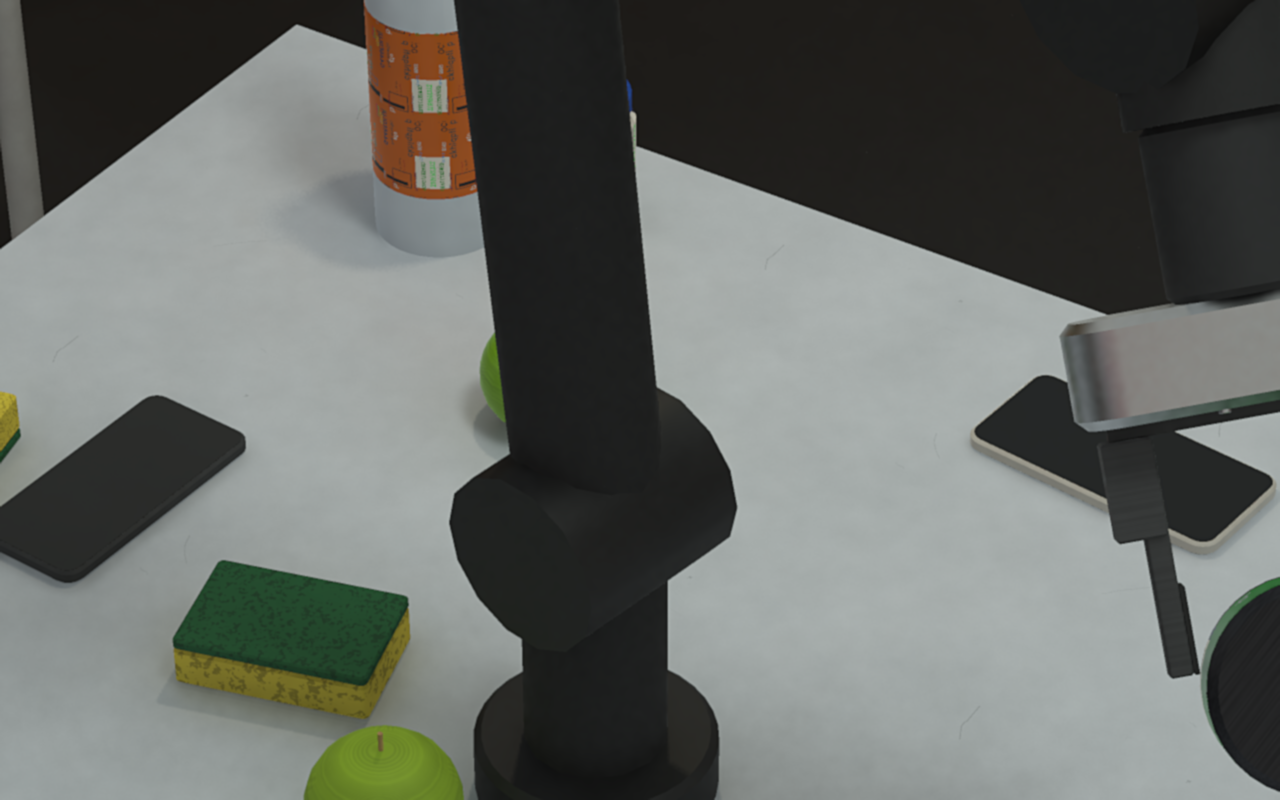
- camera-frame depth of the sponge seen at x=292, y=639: 2.01 meters
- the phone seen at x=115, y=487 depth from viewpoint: 2.14 meters
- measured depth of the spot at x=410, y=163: 2.28 meters
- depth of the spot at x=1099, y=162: 3.48 meters
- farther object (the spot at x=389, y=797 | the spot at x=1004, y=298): the spot at x=1004, y=298
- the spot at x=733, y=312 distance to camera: 2.27 meters
